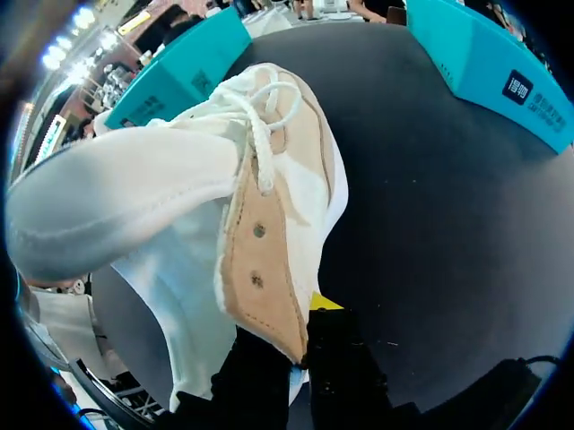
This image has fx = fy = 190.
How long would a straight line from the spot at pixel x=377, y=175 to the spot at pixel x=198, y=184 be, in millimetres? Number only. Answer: 150
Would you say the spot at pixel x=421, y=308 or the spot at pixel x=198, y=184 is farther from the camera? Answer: spot at pixel x=421, y=308
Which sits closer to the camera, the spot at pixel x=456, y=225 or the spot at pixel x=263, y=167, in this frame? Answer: spot at pixel x=263, y=167
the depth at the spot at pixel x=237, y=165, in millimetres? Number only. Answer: 77
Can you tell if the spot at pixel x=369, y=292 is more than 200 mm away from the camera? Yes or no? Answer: No.
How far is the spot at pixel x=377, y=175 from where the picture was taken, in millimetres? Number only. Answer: 162
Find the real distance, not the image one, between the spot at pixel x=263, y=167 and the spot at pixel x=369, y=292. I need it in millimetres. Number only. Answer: 128
